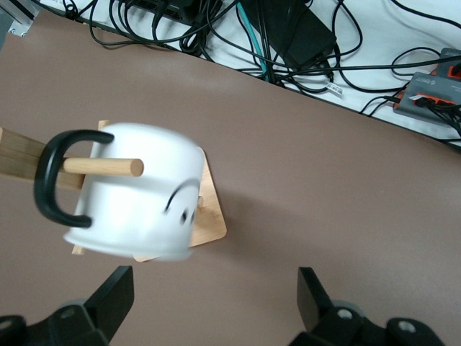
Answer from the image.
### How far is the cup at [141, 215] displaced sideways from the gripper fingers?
Should be 5.1 cm to the left.

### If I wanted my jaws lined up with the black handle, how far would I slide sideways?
It's 9.5 cm to the left.

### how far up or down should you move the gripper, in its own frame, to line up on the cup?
Looks like 3.4 cm up.

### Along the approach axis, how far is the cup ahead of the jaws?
Around 2.5 cm forward.

